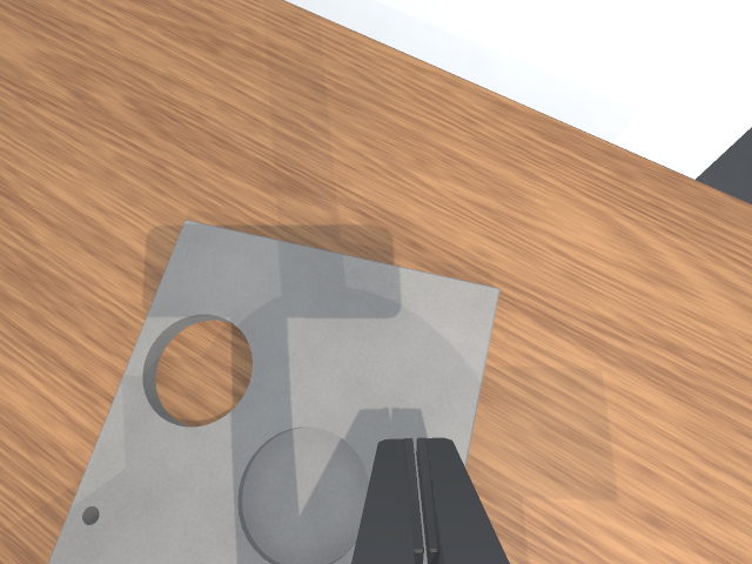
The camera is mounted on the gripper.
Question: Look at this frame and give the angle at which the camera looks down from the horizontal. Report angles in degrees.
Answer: 72 degrees

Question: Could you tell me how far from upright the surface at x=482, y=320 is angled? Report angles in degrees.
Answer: 90 degrees

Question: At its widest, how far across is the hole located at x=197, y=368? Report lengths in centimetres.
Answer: 4 cm

